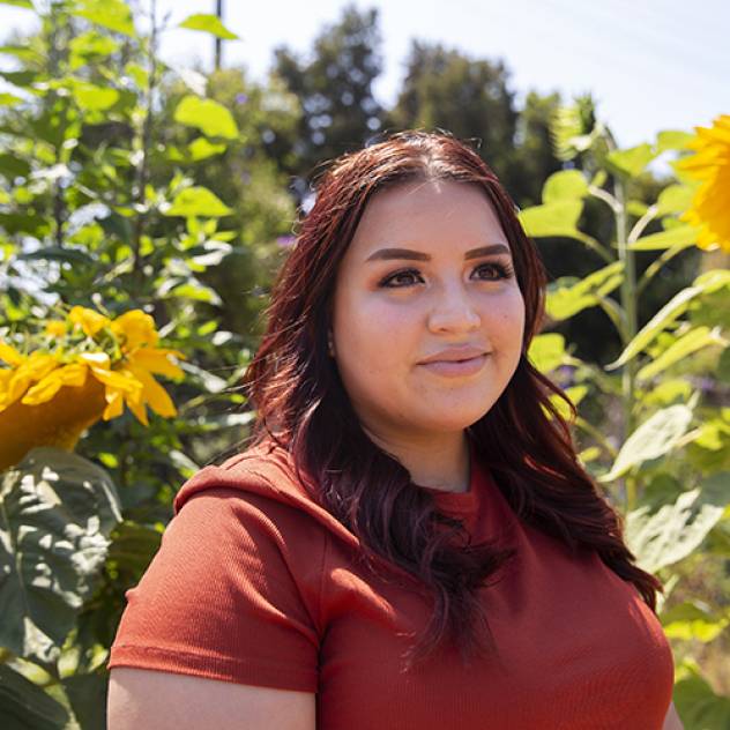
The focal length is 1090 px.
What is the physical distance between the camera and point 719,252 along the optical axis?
21.5 feet

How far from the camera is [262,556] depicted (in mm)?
1230

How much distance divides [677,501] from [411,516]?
798 millimetres

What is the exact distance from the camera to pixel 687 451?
2211 millimetres

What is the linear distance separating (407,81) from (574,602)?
20.5 meters

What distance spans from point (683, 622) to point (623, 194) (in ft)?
3.05

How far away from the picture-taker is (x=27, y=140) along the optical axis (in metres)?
2.28

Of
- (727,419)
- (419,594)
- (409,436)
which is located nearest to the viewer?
(419,594)

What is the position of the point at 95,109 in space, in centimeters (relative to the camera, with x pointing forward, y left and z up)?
(209, 52, 49)

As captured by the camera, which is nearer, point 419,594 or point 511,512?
point 419,594

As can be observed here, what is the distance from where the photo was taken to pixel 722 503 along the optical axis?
6.19 ft

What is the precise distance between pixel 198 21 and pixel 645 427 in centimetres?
116

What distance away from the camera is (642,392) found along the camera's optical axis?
2.49 metres

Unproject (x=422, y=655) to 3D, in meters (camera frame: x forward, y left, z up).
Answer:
(1.22, -0.06, -0.32)

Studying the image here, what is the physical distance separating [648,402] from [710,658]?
7.85ft

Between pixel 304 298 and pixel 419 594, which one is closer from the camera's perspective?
pixel 419 594

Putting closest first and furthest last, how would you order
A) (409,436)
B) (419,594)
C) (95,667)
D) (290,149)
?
(419,594)
(409,436)
(95,667)
(290,149)

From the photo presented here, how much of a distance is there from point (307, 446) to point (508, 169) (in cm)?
1599

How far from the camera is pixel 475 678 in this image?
125cm

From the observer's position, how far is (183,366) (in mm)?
2072

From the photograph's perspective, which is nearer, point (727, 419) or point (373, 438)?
point (373, 438)

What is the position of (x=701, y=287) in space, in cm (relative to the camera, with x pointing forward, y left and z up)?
(206, -64, 15)

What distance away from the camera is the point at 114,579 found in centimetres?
177
